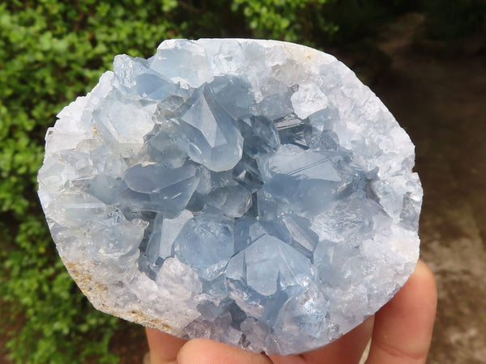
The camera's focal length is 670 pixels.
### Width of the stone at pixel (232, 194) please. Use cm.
Something like 9.8 centimeters.

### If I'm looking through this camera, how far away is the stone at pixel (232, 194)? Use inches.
6.8 inches.

